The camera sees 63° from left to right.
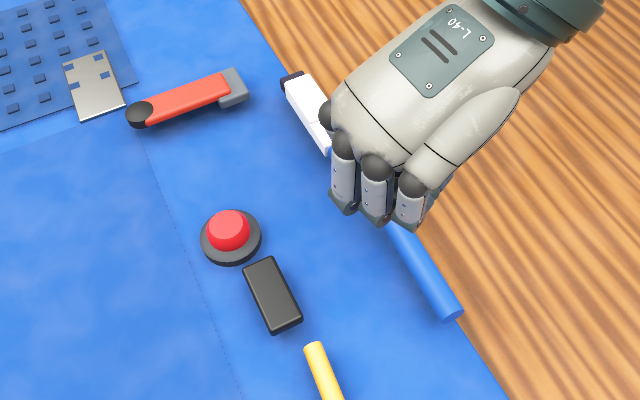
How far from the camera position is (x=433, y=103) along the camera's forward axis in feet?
0.778

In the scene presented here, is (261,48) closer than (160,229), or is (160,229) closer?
(160,229)

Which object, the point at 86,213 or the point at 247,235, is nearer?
the point at 247,235

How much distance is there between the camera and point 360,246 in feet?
1.445

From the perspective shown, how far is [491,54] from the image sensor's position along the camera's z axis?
230mm

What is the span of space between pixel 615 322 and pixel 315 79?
0.365 meters

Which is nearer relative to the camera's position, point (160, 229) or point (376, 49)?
point (160, 229)

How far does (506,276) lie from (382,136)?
24.1cm

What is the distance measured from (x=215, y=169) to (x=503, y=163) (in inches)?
10.74

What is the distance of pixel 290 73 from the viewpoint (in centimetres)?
57.7

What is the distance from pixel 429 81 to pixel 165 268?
0.950 feet

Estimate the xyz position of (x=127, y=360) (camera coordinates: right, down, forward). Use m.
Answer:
(-0.145, 0.121, 0.394)

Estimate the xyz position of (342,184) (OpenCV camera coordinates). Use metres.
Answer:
(0.012, -0.008, 0.280)

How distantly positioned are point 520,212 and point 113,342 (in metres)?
0.357

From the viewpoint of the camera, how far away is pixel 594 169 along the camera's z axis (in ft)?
1.590

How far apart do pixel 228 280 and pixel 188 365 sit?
7.3 cm

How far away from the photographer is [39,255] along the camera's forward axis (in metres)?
0.449

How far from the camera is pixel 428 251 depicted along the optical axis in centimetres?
44.6

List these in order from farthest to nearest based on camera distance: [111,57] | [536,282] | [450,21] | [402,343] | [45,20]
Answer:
[45,20] → [111,57] → [536,282] → [402,343] → [450,21]

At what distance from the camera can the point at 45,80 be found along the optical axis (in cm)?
57.0

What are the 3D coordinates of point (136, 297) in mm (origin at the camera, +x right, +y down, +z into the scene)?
(-149, 79, 422)

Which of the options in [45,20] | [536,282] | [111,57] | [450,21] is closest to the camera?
[450,21]

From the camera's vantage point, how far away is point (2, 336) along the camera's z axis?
0.409 metres
